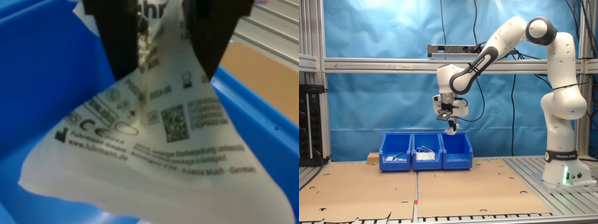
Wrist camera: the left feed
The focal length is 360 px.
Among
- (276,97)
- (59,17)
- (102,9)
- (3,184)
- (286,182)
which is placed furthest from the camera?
(276,97)

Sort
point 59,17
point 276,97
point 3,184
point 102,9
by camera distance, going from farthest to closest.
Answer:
point 276,97 → point 3,184 → point 59,17 → point 102,9

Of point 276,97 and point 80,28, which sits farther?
point 276,97

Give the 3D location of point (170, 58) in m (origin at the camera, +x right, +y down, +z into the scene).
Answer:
(0.006, -0.016, 0.107)

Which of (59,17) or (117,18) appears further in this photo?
(59,17)

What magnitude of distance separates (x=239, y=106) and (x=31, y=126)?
18.9cm

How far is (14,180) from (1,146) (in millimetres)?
30

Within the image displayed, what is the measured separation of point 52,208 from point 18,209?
2.6 centimetres

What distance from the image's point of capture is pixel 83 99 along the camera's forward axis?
35.0cm

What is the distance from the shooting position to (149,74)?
110 mm

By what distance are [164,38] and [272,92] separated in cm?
32.3

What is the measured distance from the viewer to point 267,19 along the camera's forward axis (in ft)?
1.680

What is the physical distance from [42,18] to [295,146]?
18.2cm

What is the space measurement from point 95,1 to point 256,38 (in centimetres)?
42.5

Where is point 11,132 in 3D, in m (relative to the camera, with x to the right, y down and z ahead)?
(-0.116, 0.017, 0.308)

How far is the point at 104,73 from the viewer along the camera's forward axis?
1.080ft

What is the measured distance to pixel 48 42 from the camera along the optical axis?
0.891ft

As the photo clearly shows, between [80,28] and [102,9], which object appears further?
[80,28]

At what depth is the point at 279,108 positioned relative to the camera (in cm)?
39.1

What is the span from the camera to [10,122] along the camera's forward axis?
0.301 metres

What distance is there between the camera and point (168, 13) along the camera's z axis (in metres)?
0.114

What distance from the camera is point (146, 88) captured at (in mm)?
109

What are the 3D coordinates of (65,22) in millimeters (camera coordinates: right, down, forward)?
(-62, -66, 269)
